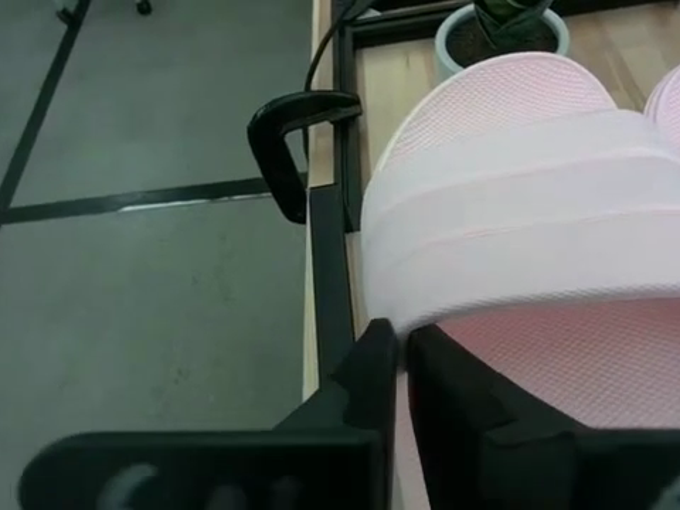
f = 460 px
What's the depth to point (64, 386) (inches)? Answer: The camera is 49.6 inches from point (64, 386).
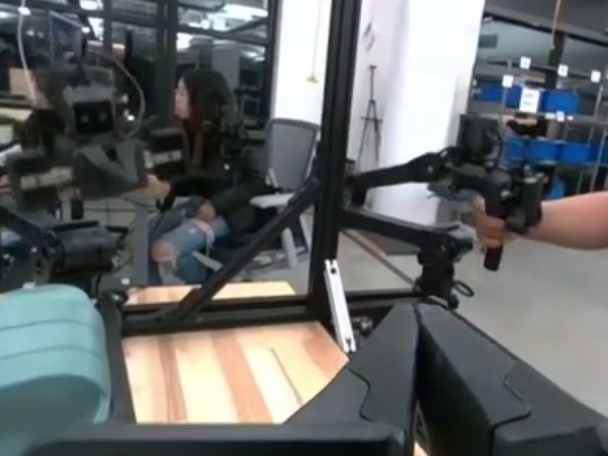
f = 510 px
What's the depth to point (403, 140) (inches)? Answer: The camera is 186.6 inches from point (403, 140).
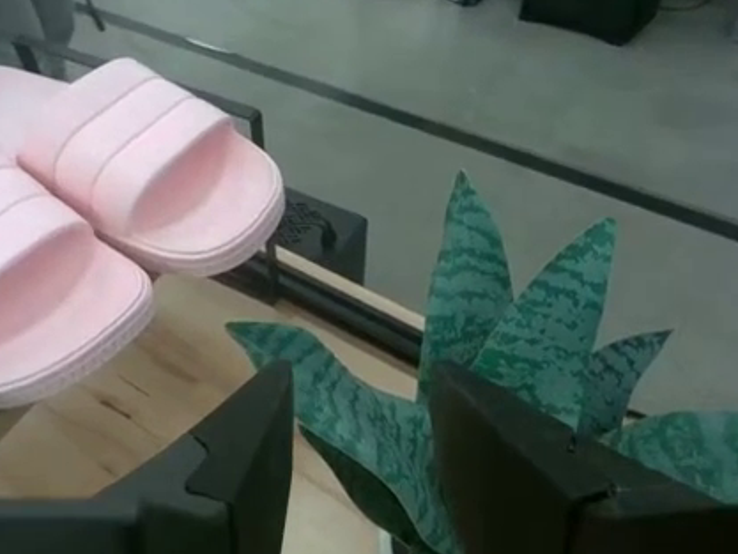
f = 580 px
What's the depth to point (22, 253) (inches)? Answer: The camera is 8.9 inches from point (22, 253).
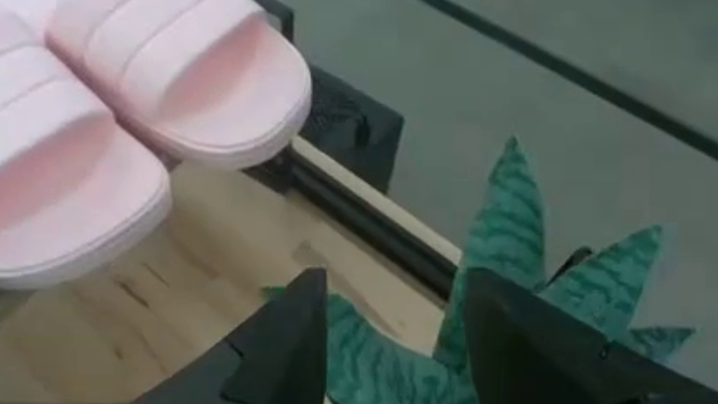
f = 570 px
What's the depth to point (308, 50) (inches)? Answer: The camera is 70.8 inches from point (308, 50).
